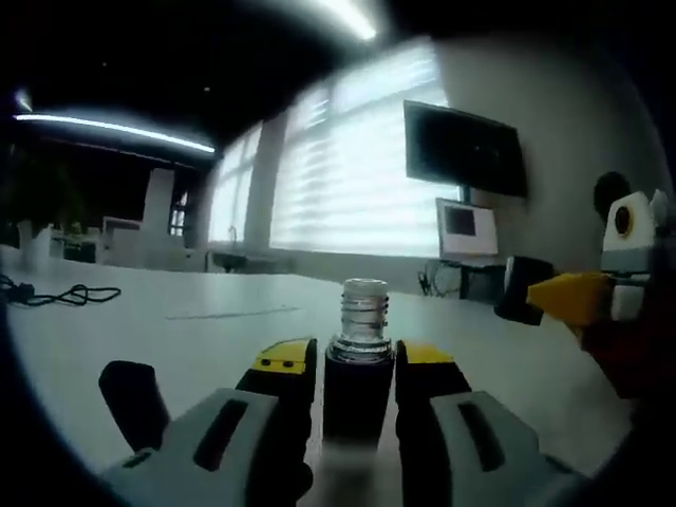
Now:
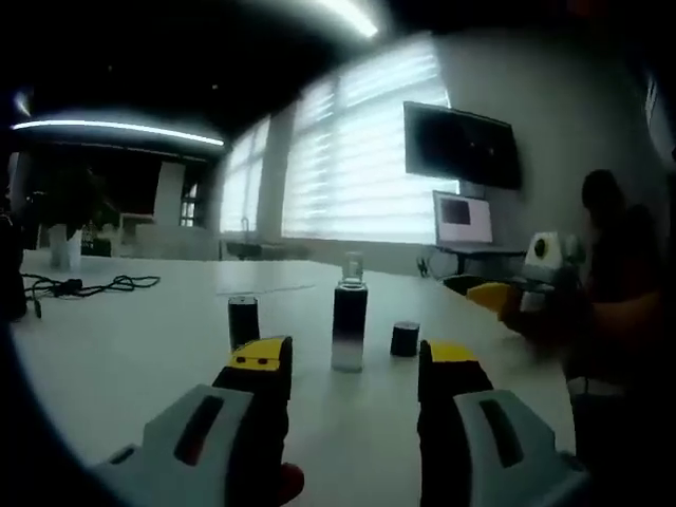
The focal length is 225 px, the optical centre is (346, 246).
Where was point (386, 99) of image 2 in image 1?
[383, 104]
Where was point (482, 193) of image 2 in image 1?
[487, 201]
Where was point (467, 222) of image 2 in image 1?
[472, 233]
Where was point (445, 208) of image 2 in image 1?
[449, 218]
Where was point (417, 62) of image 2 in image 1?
[417, 66]
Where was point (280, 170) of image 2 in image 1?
[271, 178]
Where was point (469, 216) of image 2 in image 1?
[474, 226]
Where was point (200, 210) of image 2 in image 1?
[189, 219]
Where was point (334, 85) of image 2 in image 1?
[329, 89]
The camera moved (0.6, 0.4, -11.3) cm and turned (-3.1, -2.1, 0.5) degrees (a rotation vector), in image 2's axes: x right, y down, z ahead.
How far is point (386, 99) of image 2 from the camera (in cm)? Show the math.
Match in image 1: (383, 104)
Lens distortion: too large to triangulate
Depth by eye: about 156.0 cm
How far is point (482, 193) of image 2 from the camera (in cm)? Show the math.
Match in image 1: (487, 201)
Lens distortion: too large to triangulate
Depth by eye: about 104.0 cm
